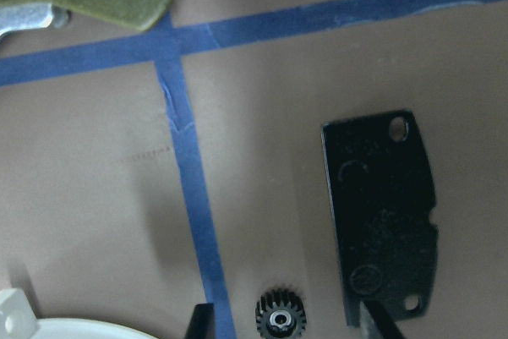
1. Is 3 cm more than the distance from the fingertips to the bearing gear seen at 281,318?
Yes.
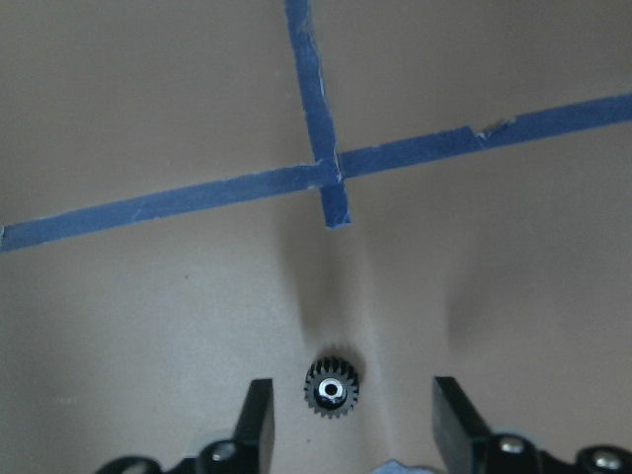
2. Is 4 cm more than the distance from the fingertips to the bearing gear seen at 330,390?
Yes.
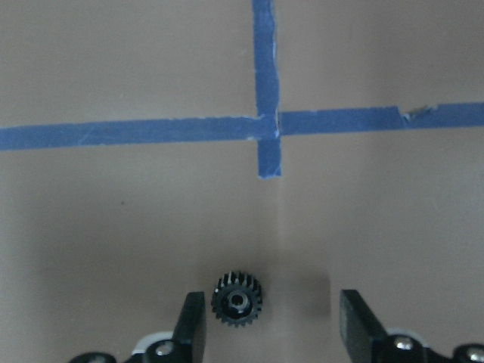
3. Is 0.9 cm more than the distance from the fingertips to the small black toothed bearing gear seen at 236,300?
No.
